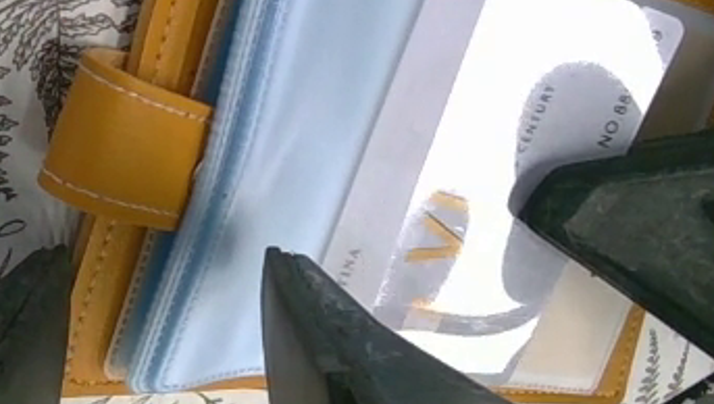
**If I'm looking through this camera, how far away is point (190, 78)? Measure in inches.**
about 5.7 inches

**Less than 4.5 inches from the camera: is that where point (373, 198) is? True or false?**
false

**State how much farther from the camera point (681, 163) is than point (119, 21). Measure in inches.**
about 2.2 inches

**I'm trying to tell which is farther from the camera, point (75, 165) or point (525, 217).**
point (525, 217)

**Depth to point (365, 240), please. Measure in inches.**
about 7.0 inches

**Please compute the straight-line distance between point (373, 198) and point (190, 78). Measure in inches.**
about 1.9 inches

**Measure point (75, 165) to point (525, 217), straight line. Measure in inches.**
about 4.0 inches

